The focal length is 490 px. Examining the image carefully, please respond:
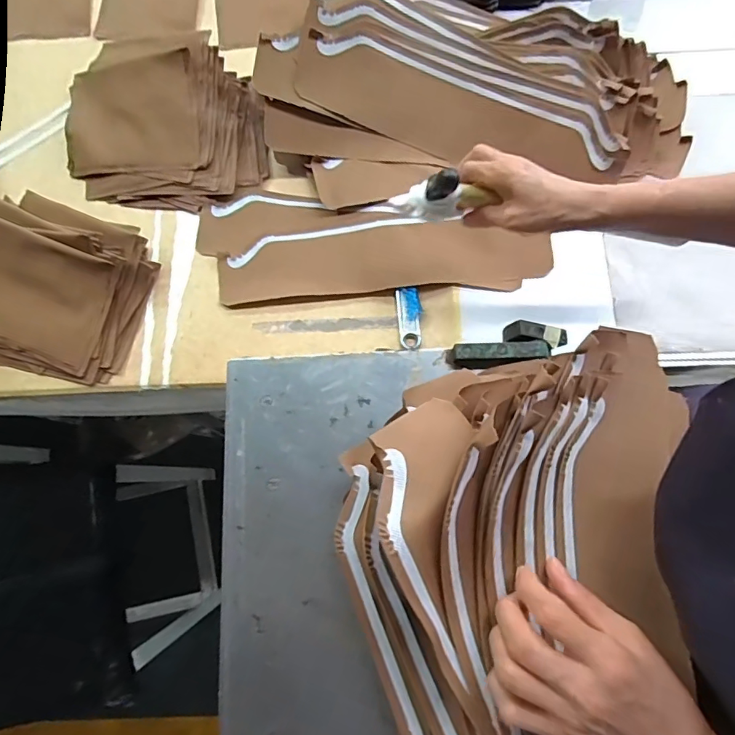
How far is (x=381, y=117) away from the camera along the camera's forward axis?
2.031 ft

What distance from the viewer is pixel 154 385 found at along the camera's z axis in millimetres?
584

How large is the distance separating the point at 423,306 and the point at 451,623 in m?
0.361

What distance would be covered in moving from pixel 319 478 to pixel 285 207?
0.374m

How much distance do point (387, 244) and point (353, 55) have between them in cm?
22.7

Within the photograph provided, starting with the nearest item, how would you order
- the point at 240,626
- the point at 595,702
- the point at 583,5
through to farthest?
the point at 595,702 → the point at 240,626 → the point at 583,5

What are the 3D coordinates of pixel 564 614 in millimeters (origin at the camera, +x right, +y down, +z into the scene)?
(114, 144, 286)

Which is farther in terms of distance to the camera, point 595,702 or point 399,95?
point 399,95

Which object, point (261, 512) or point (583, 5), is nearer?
point (261, 512)

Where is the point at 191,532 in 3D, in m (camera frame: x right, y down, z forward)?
(-0.397, 0.371, 1.107)

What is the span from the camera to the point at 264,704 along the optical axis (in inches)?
15.75

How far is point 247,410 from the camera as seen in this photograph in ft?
1.473

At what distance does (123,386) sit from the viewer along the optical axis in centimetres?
58.6

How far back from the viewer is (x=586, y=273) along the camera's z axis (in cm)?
59.6

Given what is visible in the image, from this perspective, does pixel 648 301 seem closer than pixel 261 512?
No

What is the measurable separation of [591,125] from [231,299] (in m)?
0.481

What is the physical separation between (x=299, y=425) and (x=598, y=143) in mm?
491

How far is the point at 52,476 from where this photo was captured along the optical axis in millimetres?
925

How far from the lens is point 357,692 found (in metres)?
0.396

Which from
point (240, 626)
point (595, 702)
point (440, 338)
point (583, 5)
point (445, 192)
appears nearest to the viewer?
point (595, 702)

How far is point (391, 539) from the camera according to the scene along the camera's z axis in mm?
314

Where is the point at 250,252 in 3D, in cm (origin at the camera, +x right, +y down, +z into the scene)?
(-14.6, -14.4, 61.6)

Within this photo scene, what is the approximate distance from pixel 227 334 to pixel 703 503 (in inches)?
19.60
